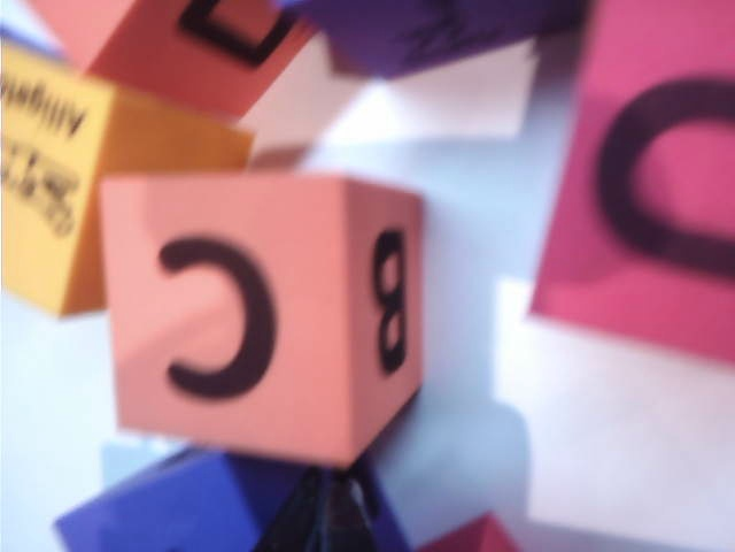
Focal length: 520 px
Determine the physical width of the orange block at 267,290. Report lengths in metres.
0.067 m
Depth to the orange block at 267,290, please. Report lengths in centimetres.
9.0 cm
